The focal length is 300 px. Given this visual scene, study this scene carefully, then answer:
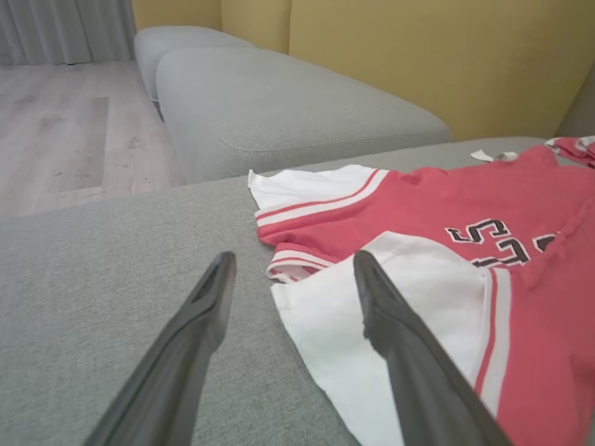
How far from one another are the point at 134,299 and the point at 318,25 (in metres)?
1.326

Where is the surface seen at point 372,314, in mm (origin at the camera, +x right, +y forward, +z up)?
(20, 81, -25)

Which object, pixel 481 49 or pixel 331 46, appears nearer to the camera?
pixel 481 49

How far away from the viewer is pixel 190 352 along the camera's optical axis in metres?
0.067

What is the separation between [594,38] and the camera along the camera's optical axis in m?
0.648

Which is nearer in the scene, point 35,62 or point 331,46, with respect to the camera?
point 331,46

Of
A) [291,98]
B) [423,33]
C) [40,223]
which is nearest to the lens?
[40,223]

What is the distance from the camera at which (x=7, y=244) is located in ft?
0.751

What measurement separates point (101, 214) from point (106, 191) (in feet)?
2.751

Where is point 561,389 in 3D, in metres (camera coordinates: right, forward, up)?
(0.120, 0.130, -0.075)

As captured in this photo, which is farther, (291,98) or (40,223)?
(291,98)

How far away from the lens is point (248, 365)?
6.01 inches

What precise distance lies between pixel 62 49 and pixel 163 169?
2505 mm

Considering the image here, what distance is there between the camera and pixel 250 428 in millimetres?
130

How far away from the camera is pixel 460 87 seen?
0.718 meters

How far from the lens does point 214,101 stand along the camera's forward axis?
2.169 ft

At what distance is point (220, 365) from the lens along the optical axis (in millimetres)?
152

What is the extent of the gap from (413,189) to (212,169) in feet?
1.206

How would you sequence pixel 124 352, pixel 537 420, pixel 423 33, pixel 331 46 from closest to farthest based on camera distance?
1. pixel 537 420
2. pixel 124 352
3. pixel 423 33
4. pixel 331 46

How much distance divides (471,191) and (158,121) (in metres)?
1.619

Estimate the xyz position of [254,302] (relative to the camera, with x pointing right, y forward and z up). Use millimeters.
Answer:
(-27, 185, -50)

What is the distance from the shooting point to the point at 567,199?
0.313 m
